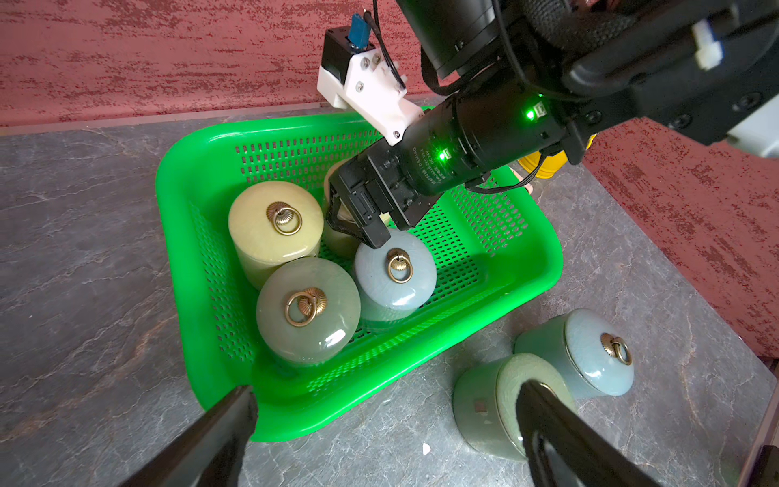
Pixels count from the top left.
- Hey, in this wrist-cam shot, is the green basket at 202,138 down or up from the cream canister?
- up
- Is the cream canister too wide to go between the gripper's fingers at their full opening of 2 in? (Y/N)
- Y
